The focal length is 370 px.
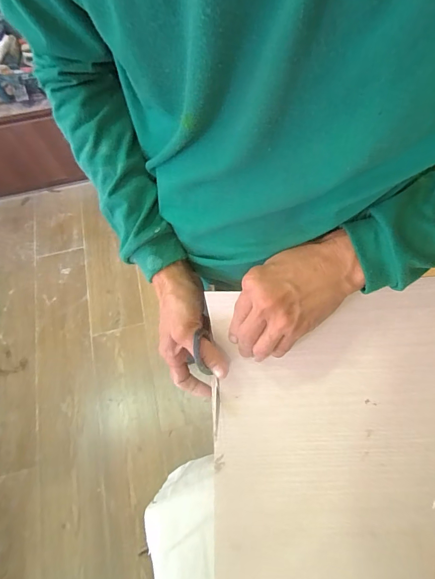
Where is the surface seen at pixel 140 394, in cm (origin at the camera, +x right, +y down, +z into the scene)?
(-26.3, 37.4, 134.8)

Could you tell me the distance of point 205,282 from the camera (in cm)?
43.3

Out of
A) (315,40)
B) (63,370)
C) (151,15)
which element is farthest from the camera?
(63,370)

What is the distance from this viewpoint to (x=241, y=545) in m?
0.391

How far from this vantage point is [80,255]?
162.7 cm

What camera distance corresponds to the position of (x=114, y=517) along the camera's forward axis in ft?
3.955

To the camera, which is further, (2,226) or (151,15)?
(2,226)

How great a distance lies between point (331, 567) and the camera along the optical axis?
370 mm

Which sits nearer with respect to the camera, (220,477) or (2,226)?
(220,477)

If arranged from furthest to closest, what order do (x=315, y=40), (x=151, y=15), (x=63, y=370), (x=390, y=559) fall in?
(x=63, y=370) → (x=390, y=559) → (x=151, y=15) → (x=315, y=40)

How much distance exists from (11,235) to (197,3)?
5.858 ft

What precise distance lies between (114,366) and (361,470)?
1.152m

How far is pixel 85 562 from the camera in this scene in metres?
1.160

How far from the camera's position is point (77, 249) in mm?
1640

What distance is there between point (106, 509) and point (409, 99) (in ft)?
4.519

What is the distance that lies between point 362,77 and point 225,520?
42.6cm

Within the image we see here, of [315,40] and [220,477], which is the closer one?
[315,40]

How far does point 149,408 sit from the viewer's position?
4.366 ft

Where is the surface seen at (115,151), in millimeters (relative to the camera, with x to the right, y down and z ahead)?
(-101, -142, 386)

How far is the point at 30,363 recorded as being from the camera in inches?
57.10

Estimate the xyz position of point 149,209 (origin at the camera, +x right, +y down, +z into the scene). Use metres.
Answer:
(-0.069, -0.085, 0.398)

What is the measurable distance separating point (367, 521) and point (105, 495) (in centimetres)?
108.0

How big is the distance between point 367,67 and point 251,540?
1.440ft
